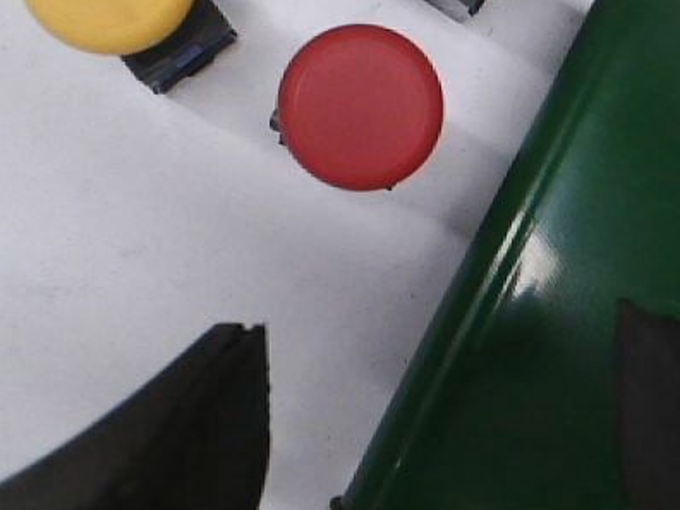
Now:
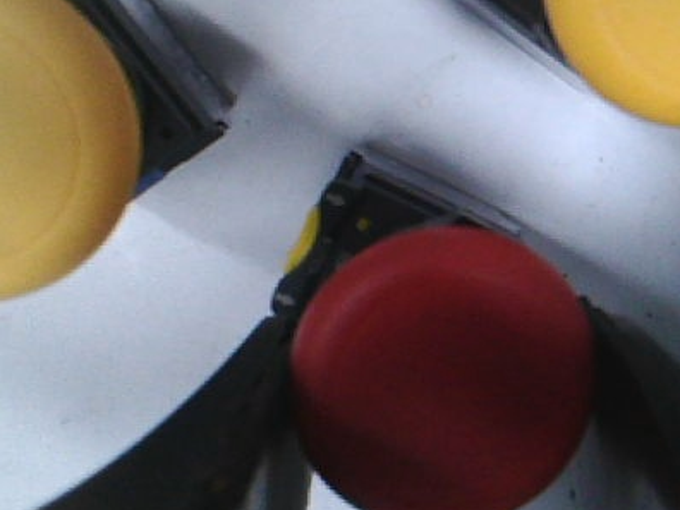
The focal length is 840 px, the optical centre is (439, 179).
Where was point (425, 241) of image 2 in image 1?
[346, 29]
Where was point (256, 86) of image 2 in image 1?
[256, 24]
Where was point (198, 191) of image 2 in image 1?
[216, 93]
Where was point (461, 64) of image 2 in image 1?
[384, 9]
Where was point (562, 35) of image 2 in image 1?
out of view
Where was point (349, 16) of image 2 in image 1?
out of view
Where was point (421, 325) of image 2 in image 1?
[344, 67]
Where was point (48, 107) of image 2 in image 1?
out of view
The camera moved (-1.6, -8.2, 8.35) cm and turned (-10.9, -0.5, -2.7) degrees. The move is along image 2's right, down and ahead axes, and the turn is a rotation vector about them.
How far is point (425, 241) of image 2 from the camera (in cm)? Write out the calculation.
Match in image 1: (346, 29)
Lens distortion: small
Corrected for the turn = (346, 29) rotated by (10.9, 0.5, 2.7) degrees = (360, -148)
Parallax in y = -148 - 241 = -389 px
Pixels from centre = -148 - 179 = -327 px
Depth = (focal length × move down - pixels from centre × move ahead) / parallax = (840 × (-8.2) - (-327) × 8.35) / (-389) = (-6888 - (-2730.45)) / (-389) = -4157.55 / (-389) = 10.7 cm
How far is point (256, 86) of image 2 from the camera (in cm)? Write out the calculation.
Match in image 1: (256, 24)
Lens distortion: small
Corrected for the turn = (256, 24) rotated by (10.9, 0.5, 2.7) degrees = (265, -158)
Parallax in y = -158 - 86 = -244 px
Pixels from centre = -158 - 179 = -337 px
Depth = (focal length × move down - pixels from centre × move ahead) / parallax = (840 × (-8.2) - (-337) × 8.35) / (-244) = (-6888 - (-2813.95)) / (-244) = -4074.05 / (-244) = 16.7 cm
